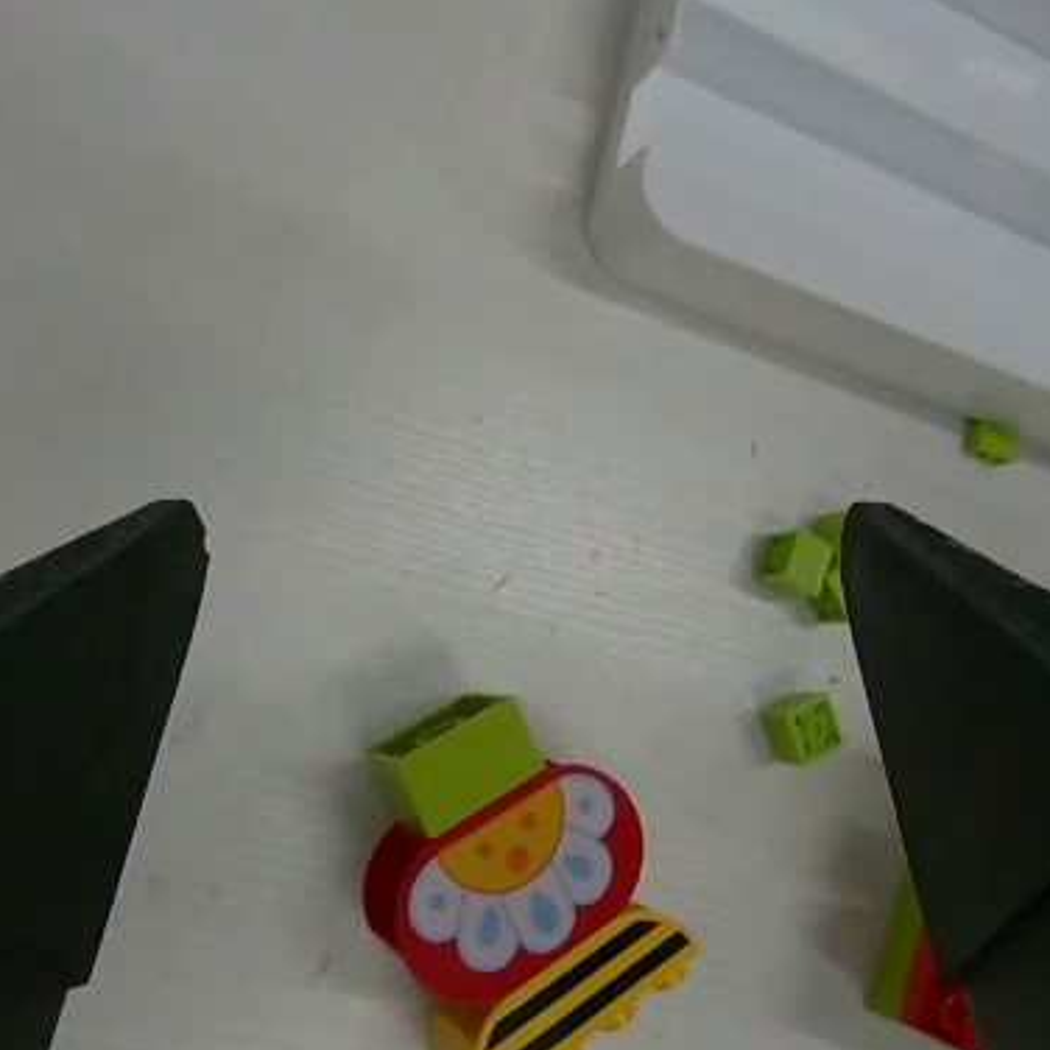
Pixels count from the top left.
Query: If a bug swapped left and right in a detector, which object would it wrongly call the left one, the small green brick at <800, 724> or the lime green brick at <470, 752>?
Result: the small green brick
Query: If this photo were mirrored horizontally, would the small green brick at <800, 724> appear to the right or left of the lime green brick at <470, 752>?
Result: left
